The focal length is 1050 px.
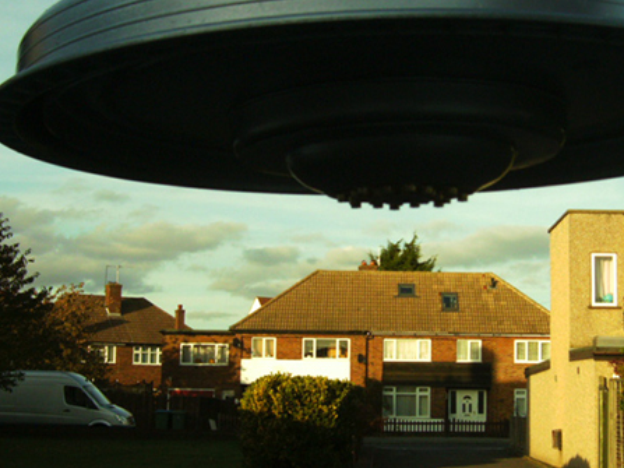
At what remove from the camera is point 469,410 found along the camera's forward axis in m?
60.9

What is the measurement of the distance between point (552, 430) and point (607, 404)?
25.8 ft

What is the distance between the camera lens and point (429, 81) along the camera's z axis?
2592mm

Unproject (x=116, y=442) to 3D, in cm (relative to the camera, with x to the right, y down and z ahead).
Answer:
(-621, 664, 3384)

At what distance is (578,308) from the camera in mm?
27246

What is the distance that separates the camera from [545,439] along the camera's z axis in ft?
101

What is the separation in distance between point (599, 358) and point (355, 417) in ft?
26.0

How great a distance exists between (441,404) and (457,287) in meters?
7.68

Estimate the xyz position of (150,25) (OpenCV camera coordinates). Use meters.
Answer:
(-0.36, -0.46, 2.38)

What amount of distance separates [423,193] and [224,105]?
677mm

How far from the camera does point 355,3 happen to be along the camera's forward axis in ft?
7.14

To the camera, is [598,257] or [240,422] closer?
[240,422]

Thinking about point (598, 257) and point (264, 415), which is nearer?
point (264, 415)

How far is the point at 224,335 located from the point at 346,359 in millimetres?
8391

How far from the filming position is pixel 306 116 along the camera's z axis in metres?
2.72

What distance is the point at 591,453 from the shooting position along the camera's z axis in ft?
77.1

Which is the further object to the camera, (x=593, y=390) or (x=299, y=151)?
(x=593, y=390)

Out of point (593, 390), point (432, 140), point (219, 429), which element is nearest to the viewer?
point (432, 140)

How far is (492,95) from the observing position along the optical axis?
8.70ft

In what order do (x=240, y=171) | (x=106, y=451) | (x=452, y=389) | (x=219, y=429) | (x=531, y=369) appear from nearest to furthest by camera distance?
(x=240, y=171)
(x=106, y=451)
(x=531, y=369)
(x=219, y=429)
(x=452, y=389)

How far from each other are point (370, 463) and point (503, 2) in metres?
27.0

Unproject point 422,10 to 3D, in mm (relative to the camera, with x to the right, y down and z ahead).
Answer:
(224, -452, 2136)

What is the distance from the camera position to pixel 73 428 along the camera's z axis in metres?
35.9
